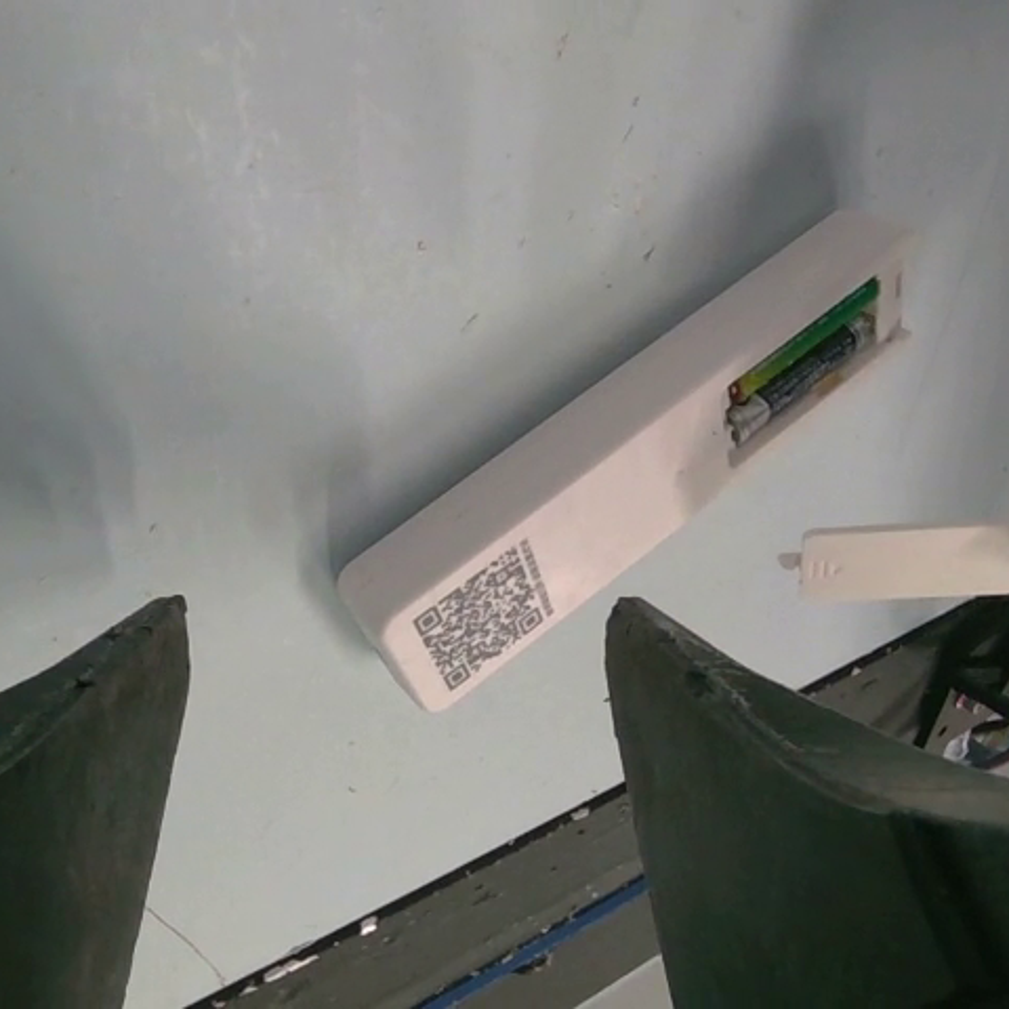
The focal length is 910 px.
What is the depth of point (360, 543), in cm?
18.5
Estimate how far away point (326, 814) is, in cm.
22.1
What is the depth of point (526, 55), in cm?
15.1
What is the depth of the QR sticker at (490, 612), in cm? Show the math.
Real size ≈ 2.7 cm
Endpoints: (432, 656), (540, 576)
Size in the image = √((540 - 432)² + (656 - 576)²) = 134 px
Distance from the camera = focal length · real size / size in the image = 910 · 2.7 / 134 = 18.3 cm
